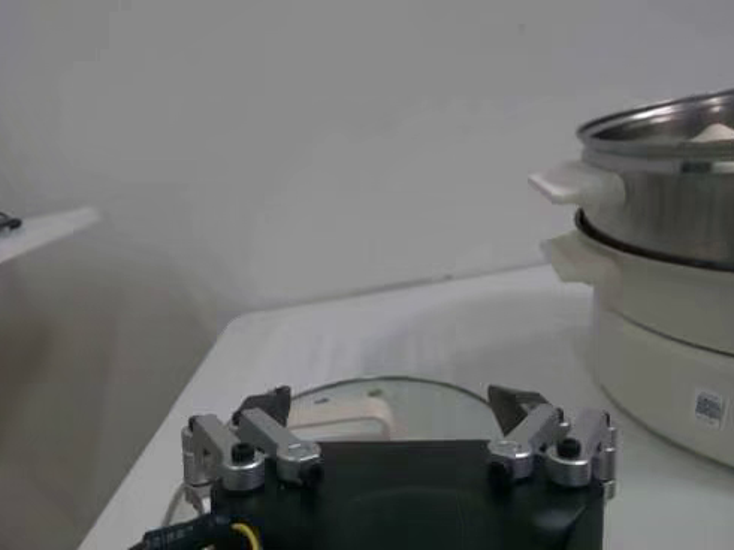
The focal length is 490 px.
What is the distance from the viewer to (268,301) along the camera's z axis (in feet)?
2.490

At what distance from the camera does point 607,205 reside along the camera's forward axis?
0.333 meters

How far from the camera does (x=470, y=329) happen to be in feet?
1.904

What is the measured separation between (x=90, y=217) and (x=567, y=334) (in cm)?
58.2

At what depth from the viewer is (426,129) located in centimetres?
67.1

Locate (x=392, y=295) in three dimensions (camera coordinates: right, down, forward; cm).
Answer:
(3.7, 3.0, 72.4)

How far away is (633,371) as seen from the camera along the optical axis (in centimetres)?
36.0

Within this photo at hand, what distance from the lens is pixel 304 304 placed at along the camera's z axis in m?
0.756

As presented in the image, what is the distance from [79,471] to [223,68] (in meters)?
0.747

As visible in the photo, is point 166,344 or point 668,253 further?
point 166,344

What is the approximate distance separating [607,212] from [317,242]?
0.451m

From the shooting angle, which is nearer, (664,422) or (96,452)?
(664,422)

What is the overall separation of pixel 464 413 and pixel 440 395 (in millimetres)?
35

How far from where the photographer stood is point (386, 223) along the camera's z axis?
71.4cm

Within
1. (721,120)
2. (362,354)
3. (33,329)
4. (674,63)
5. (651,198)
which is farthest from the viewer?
(33,329)

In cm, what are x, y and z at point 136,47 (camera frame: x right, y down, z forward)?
(-30.4, -30.0, 64.4)

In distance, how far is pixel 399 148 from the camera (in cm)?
68.0

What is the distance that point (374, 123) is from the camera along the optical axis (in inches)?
26.37

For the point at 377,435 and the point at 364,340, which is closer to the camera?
the point at 377,435

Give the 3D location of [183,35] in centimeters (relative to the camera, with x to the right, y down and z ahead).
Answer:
(-24.0, -31.3, 63.8)

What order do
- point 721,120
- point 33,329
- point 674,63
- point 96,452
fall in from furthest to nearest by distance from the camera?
point 96,452 > point 33,329 > point 674,63 > point 721,120

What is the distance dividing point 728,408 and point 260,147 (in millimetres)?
593

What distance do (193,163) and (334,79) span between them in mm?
229
